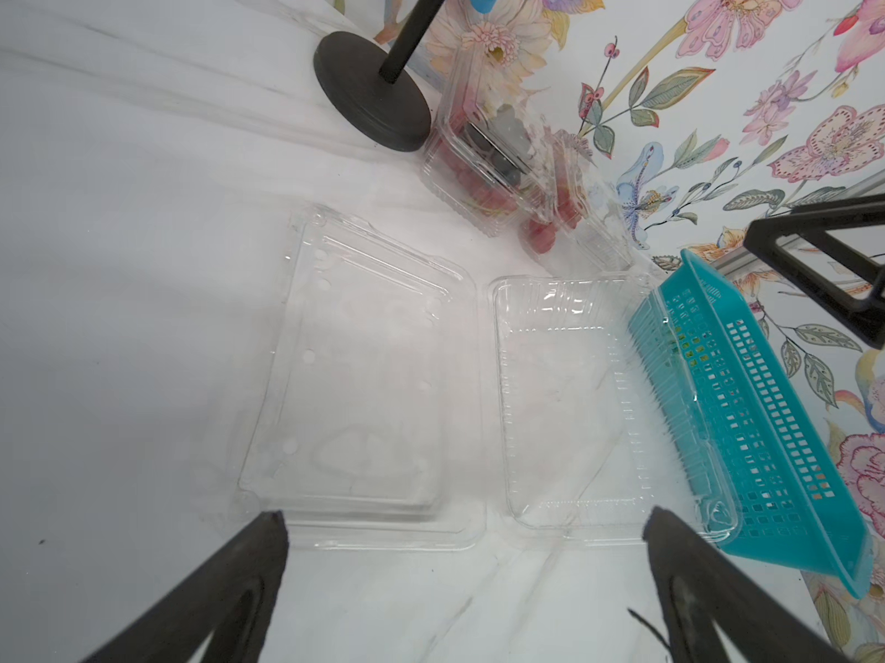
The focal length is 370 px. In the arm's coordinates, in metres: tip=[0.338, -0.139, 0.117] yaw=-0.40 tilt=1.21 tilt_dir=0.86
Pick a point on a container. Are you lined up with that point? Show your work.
Container: pixel (489, 164)
Spot straight below the gripper: (310, 565)
Gap right in the image ≈ 0.058 m
Gap up in the image ≈ 0.263 m
Image right, in the arm's axes = (cos(yaw), sin(yaw)) = (cos(-0.40), sin(-0.40)) = (0.921, -0.389)
Image up, in the arm's axes = (-sin(yaw), cos(yaw)) = (0.389, 0.921)
Move = gap right · image right + gap up · image up = 0.058 · (0.921, -0.389) + 0.263 · (0.389, 0.921) = (0.156, 0.220) m
Target = tip + move = (0.338, -0.139) + (0.156, 0.220) = (0.494, 0.081) m
Distance to move = √(0.156² + 0.220²) = 0.270 m
Lined up (within 0.02 m)? 0.270 ≥ 0.02, so no
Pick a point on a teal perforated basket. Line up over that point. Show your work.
Teal perforated basket: pixel (802, 521)
Spot straight below the gripper: (310, 565)
Gap right in the image ≈ 0.400 m
Gap up in the image ≈ 0.047 m
Image right, in the arm's axes = (cos(yaw), sin(yaw)) = (cos(-0.40), sin(-0.40)) = (0.921, -0.389)
Image up, in the arm's axes = (-sin(yaw), cos(yaw)) = (0.389, 0.921)
Move = gap right · image right + gap up · image up = 0.400 · (0.921, -0.389) + 0.047 · (0.389, 0.921) = (0.387, -0.112) m
Target = tip + move = (0.338, -0.139) + (0.387, -0.112) = (0.725, -0.251) m
Distance to move = √(0.387² + (-0.112)²) = 0.403 m
Lined up before moving (within 0.02 m)? 0.403 ≥ 0.02, so no
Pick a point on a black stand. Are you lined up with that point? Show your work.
Black stand: pixel (371, 90)
Spot straight below the gripper: (310, 565)
Gap right in the image ≈ -0.038 m (measured in the arm's xy plane; from this camera angle, the point appears right of the landing spot)
Gap up in the image ≈ 0.315 m
Image right, in the arm's axes = (cos(yaw), sin(yaw)) = (cos(-0.40), sin(-0.40)) = (0.921, -0.389)
Image up, in the arm's axes = (-sin(yaw), cos(yaw)) = (0.389, 0.921)
Move = gap right · image right + gap up · image up = -0.038 · (0.921, -0.389) + 0.315 · (0.389, 0.921) = (0.088, 0.305) m
Target = tip + move = (0.338, -0.139) + (0.088, 0.305) = (0.426, 0.166) m
Distance to move = √(0.088² + 0.305²) = 0.317 m
Lined up (within 0.02 m)? 0.317 ≥ 0.02, so no
